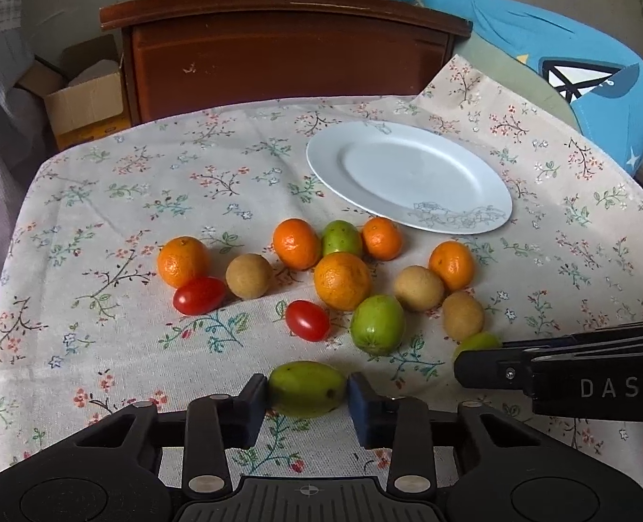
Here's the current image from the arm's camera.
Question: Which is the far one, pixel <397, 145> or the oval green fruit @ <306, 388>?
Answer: It's pixel <397, 145>.

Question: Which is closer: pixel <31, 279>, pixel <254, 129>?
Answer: Should be pixel <31, 279>.

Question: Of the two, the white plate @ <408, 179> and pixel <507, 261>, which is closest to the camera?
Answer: Pixel <507, 261>, it seems.

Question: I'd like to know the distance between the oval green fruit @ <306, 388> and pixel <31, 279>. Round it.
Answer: Approximately 0.21 m.

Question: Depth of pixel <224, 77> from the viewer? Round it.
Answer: Looks like 0.37 m.

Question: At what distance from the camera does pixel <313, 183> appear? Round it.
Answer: About 0.30 m from the camera.

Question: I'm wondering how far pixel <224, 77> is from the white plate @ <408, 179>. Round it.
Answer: Around 0.25 m.

